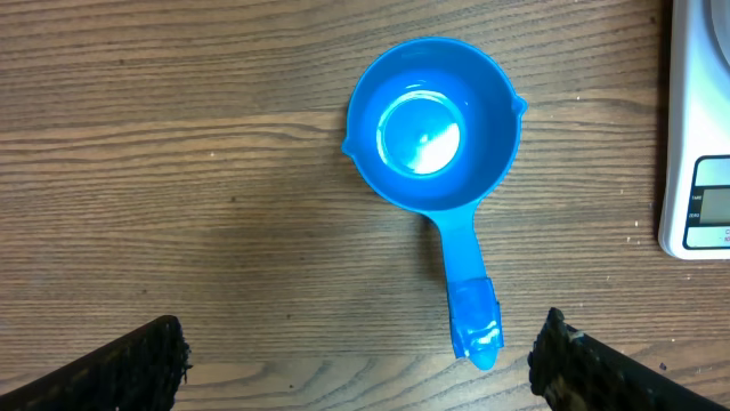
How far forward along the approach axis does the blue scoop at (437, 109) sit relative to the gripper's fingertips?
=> 15.6 centimetres
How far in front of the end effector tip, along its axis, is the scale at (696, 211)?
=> 12.0 centimetres
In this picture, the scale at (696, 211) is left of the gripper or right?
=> right
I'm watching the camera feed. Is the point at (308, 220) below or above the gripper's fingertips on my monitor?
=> above
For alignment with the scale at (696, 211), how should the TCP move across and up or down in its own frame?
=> right by 19.3 centimetres; down by 2.5 centimetres
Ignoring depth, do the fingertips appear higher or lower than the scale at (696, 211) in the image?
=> lower
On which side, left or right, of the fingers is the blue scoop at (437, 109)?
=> right
